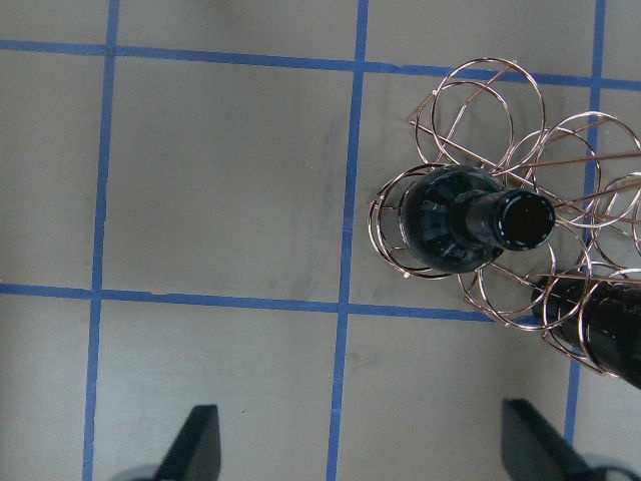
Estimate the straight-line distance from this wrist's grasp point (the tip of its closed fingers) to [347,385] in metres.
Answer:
0.317

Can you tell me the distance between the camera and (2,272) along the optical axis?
0.455m

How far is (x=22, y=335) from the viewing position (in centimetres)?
45.8

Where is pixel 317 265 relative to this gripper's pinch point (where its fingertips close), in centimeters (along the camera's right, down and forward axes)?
(-1.9, -3.3, 30.0)

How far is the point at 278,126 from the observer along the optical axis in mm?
454

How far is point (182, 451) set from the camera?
0.381 feet

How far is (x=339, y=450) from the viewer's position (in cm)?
46.6

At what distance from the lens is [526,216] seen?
0.672 ft

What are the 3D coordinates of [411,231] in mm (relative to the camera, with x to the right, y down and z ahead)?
(54, -4, 298)

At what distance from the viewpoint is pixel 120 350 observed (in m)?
0.460

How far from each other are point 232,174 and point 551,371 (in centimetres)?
37.5

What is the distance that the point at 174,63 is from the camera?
1.478 feet

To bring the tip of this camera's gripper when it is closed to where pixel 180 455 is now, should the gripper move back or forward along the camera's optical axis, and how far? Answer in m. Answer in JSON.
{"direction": "back", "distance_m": 0.046}

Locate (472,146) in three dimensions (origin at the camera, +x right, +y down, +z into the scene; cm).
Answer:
(14.4, -9.0, 45.7)

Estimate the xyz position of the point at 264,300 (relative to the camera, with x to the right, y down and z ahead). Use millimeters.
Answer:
(-61, 62, 460)

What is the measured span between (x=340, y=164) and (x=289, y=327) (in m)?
0.168

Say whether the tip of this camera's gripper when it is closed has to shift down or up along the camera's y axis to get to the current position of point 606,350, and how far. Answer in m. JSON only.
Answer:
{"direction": "down", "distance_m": 0.023}

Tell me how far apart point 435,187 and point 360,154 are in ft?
0.592

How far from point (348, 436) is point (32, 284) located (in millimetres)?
348

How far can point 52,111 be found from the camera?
0.451 meters

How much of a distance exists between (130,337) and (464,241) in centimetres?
34.7

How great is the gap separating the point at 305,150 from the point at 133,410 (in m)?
0.310
